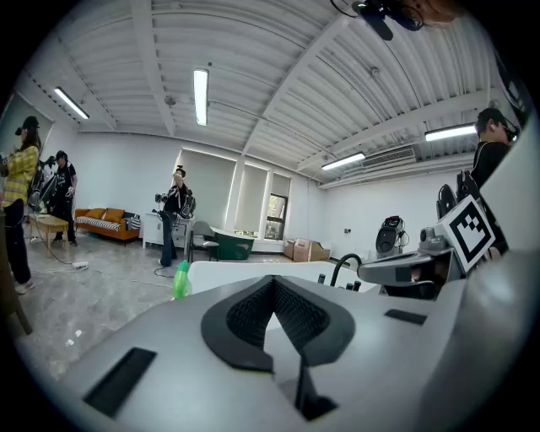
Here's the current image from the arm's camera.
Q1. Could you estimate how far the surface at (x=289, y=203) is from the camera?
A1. 3.81 metres

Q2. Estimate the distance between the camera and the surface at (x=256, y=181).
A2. 3.52 metres

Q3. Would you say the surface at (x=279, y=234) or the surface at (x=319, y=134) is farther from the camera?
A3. the surface at (x=279, y=234)

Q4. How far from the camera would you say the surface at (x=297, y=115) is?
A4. 1.85 metres

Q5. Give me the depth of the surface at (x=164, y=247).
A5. 1.60 metres

